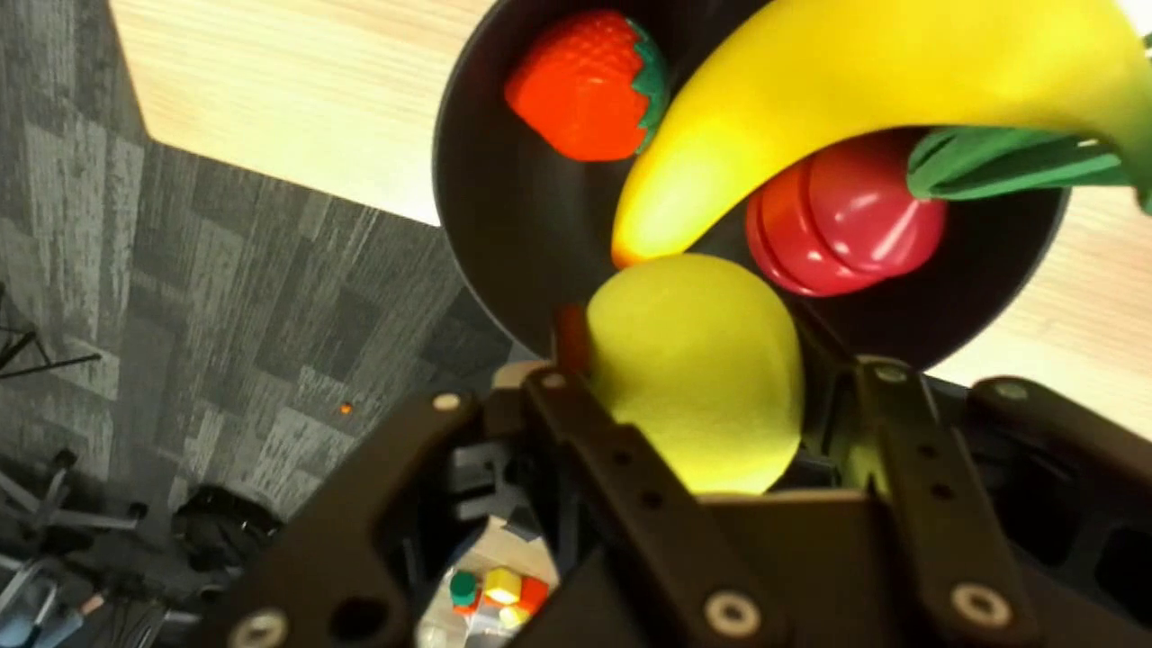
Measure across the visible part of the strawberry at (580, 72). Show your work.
Actual span: about 4.3 cm
Opposite edges: (541, 37), (651, 135)
Span in pixels = sqrt((651 - 541)^2 + (135 - 37)^2) = 147 px
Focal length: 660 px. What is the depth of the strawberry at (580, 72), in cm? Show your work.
Depth = focal length * actual span / span in pixels = 660 * 4.3 / 147 = 19.3 cm
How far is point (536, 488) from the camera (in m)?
0.115
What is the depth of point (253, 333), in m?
1.570
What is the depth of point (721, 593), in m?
0.069
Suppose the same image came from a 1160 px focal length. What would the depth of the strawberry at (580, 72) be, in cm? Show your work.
Depth = focal length * actual span / span in pixels = 1160 * 4.3 / 147 = 33.9 cm
